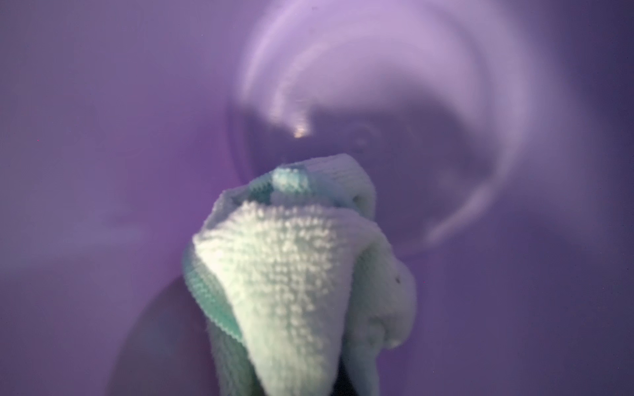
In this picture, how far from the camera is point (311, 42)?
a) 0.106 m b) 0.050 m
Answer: a) 0.106 m
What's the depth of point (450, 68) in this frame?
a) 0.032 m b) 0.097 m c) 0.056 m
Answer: b) 0.097 m
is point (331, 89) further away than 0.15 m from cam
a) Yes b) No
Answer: b) No
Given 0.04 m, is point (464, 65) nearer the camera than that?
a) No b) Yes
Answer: a) No
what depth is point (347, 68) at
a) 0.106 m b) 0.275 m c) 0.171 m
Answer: a) 0.106 m
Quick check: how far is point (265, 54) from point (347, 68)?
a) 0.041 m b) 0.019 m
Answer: a) 0.041 m
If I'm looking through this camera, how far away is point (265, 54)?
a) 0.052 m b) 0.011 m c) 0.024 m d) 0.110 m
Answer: d) 0.110 m
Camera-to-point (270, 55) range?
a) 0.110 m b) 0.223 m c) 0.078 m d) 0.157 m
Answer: a) 0.110 m
